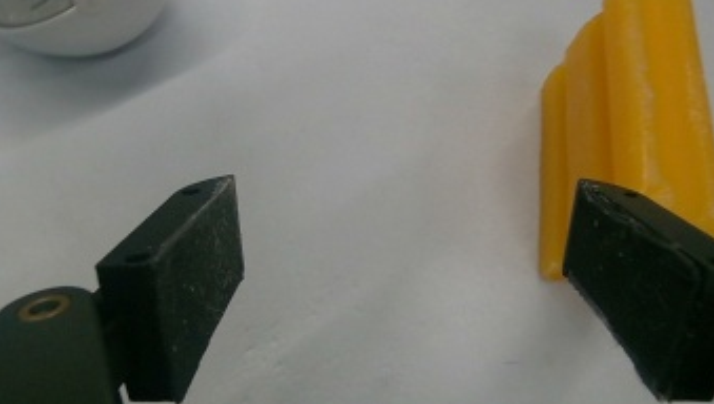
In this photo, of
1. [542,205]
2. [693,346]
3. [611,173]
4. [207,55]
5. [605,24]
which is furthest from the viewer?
[207,55]

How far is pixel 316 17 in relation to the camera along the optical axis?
0.24 m

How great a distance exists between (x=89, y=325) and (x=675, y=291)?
0.09m

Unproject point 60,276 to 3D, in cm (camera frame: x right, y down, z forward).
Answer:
(-11.6, 2.9, 18.1)

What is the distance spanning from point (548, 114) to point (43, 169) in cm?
22.8

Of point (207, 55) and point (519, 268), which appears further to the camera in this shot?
point (207, 55)

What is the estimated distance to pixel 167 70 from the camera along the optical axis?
226 mm

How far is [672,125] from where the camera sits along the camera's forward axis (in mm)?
142

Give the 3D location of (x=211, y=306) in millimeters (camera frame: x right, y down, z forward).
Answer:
(-29, 21, 92)

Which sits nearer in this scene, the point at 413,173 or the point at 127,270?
the point at 127,270

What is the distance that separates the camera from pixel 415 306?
0.18 metres

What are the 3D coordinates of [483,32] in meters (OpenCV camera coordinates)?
(0.069, -0.092, 0.248)

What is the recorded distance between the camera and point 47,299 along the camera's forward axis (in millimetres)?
73

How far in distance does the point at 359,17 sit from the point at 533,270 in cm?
15.8

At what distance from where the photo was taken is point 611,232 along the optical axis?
0.09 metres

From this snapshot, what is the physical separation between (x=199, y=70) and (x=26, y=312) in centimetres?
17.8

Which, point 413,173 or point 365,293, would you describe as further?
point 413,173

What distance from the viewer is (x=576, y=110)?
0.19 m

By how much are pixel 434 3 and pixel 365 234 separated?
0.473 feet

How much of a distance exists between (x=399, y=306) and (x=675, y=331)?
11.7 centimetres

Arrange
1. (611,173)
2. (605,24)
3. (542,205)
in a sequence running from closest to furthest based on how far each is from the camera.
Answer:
1. (611,173)
2. (605,24)
3. (542,205)

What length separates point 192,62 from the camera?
0.23m

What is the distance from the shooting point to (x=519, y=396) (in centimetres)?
16.8
